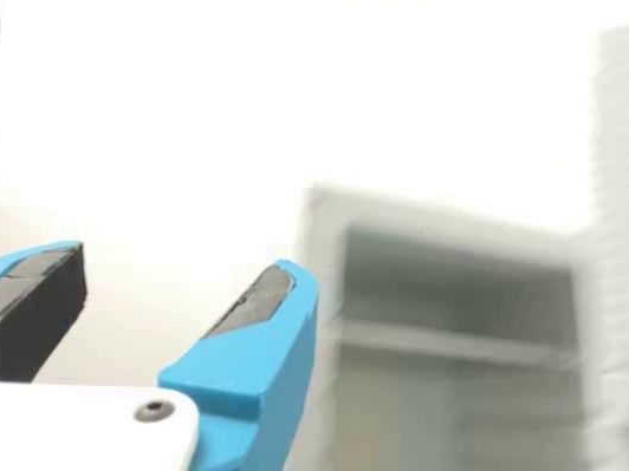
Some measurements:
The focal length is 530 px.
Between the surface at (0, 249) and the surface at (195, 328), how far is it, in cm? 13.7cm
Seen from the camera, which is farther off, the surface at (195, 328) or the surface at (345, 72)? The surface at (345, 72)
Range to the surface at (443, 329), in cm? 36.7cm
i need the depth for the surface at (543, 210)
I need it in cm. 39.5cm
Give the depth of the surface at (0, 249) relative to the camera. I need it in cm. 35.2cm
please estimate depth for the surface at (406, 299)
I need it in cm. 37.0cm
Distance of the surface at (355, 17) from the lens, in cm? 42.1cm
